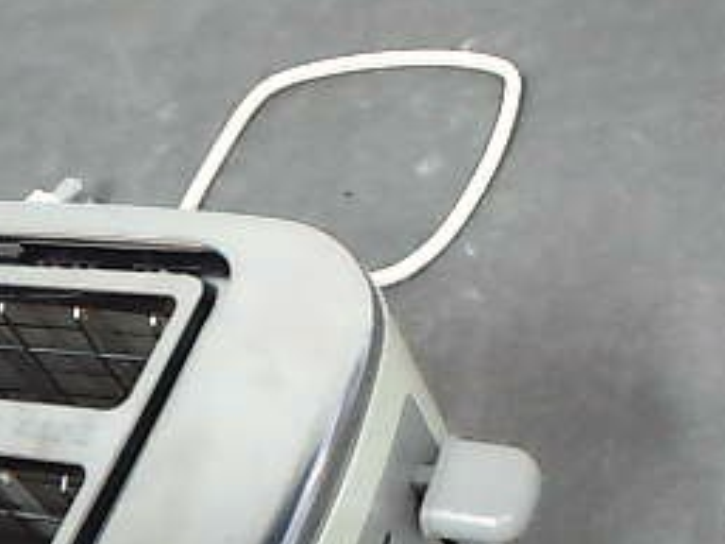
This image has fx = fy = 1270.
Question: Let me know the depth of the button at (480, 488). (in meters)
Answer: 0.319 metres

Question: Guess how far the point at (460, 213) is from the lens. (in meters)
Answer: 0.574 metres

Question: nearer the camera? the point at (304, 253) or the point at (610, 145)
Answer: the point at (304, 253)

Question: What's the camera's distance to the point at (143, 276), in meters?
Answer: 0.339 metres

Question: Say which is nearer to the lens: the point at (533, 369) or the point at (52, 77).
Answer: the point at (533, 369)

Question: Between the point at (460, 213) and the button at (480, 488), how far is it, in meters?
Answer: 0.267 metres

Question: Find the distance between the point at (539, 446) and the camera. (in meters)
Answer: 0.481 metres

